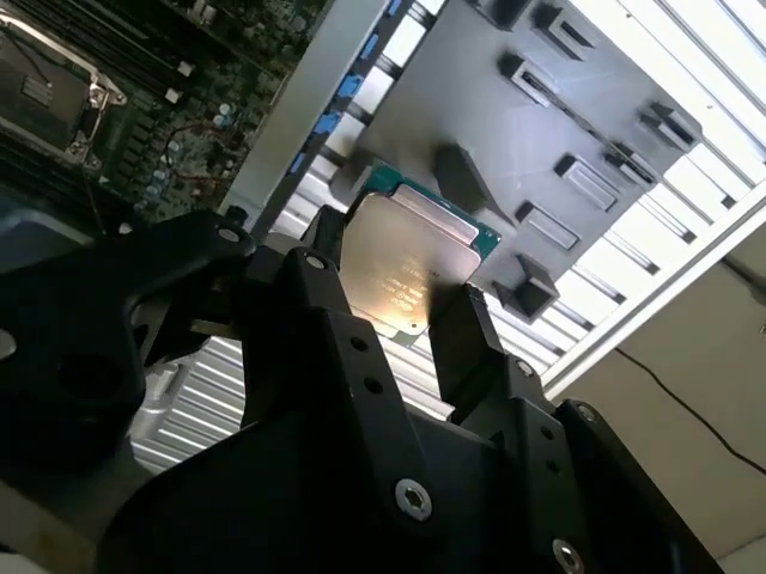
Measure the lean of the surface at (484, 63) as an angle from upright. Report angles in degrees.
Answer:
89
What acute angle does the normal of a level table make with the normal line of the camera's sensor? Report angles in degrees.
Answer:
32
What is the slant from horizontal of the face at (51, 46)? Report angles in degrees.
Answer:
1
